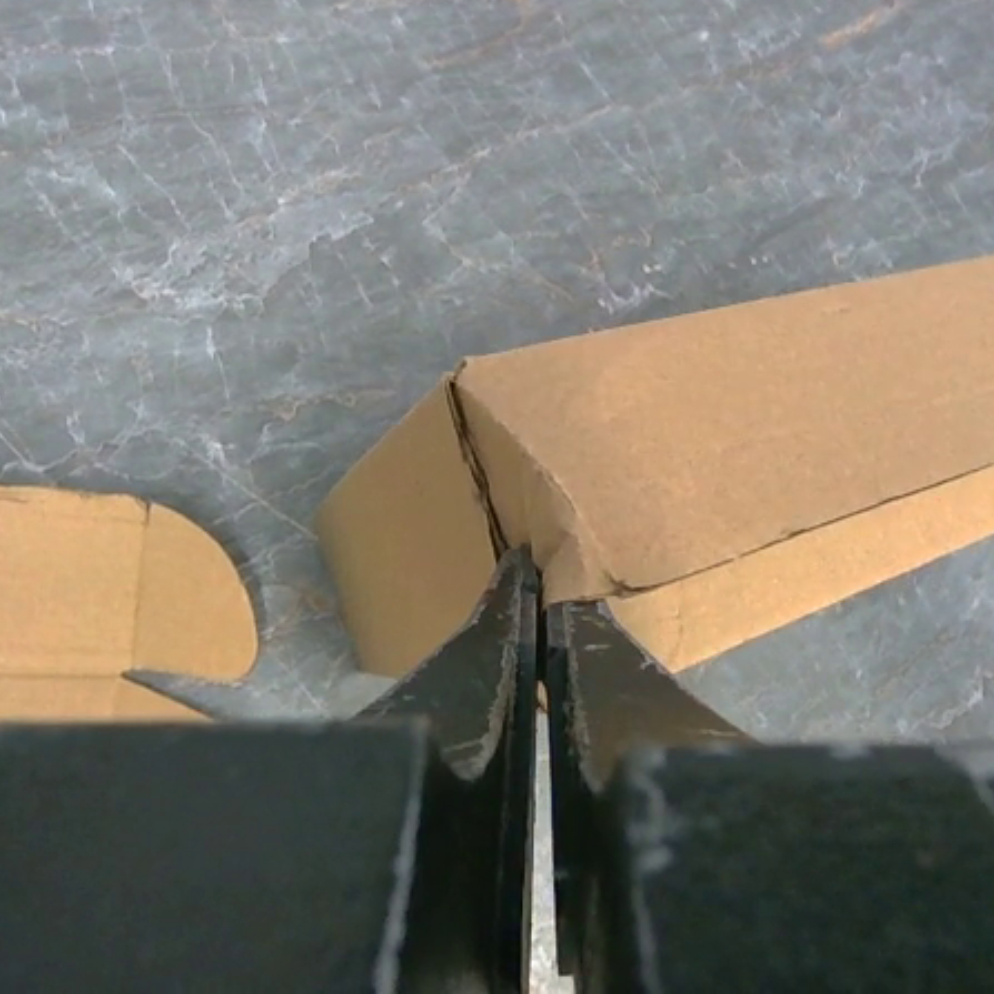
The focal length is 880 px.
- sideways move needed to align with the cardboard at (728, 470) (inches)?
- 1.2 in right
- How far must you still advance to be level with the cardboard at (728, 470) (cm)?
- around 0.9 cm
